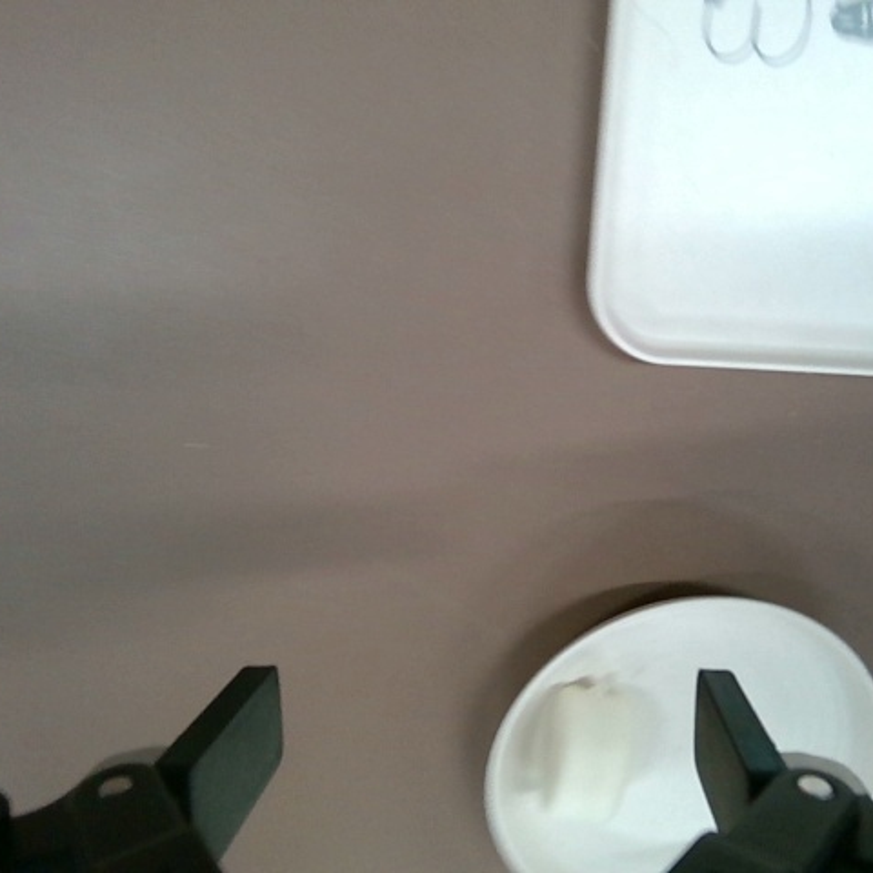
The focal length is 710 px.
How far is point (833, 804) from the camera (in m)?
0.101
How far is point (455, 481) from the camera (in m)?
0.317
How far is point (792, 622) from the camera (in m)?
0.330
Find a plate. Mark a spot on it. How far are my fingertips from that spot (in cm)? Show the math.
Where the fingertips would meet: at (487, 710), depth ≈ 16.4 cm
Plate: at (810, 690), depth ≈ 35.3 cm
Ahead = object depth − fingertip depth = 35.3 − 16.4 = 18.9 cm
Right of the fingertips ≈ 15.1 cm
Down from the fingertips ≈ 6.1 cm
Total distance = √(ahead² + right² + down²) = √(18.9² + 15.1² + 6.1²) = 24.9 cm
